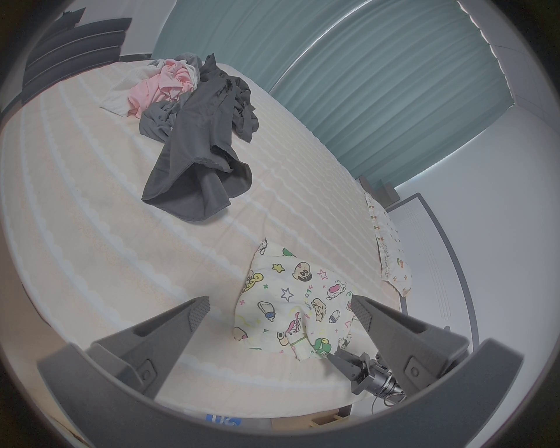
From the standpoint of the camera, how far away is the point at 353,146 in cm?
134.8

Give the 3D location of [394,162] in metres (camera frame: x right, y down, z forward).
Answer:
(1.256, -0.669, 1.319)

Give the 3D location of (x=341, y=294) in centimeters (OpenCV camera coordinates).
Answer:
(14.4, 16.1, 31.3)

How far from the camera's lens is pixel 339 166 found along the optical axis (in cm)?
109.8

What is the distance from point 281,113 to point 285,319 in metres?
1.056

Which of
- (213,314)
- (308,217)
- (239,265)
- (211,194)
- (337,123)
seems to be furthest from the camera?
(337,123)

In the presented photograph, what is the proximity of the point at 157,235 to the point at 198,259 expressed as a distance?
0.237ft

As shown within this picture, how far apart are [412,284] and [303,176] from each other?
1080 mm

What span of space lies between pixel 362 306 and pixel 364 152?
172.5cm

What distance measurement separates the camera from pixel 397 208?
1290 millimetres

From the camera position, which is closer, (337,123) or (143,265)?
(143,265)

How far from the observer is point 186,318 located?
0.067m

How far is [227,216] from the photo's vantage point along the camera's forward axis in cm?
28.2

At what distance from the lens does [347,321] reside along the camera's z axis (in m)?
0.294

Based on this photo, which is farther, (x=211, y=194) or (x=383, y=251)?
(x=383, y=251)

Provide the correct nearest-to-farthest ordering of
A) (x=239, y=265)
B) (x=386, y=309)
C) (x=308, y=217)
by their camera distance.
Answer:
1. (x=386, y=309)
2. (x=239, y=265)
3. (x=308, y=217)

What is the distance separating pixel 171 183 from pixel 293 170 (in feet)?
1.432

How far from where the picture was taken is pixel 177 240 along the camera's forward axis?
0.204 m

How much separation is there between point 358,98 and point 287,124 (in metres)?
0.871

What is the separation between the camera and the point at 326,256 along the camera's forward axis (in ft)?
1.409

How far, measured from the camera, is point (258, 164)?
420 millimetres

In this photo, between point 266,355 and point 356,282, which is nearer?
point 266,355

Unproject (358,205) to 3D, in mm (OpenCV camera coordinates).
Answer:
(523, -122, 923)
